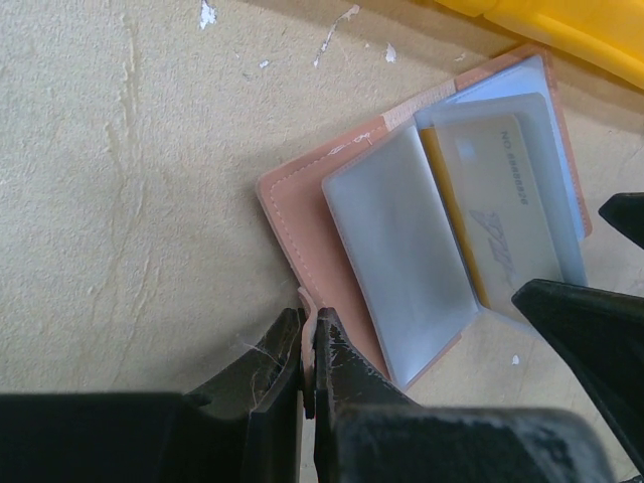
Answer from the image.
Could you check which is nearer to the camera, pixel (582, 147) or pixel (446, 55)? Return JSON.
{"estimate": "pixel (446, 55)"}
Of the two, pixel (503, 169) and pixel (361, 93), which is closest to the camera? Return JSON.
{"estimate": "pixel (503, 169)"}
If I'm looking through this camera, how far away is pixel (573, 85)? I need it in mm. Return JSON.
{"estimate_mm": 220}
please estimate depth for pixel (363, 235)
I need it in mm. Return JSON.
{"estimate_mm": 158}
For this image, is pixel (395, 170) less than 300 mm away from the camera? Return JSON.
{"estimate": true}
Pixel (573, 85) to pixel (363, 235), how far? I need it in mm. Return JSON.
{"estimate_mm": 153}
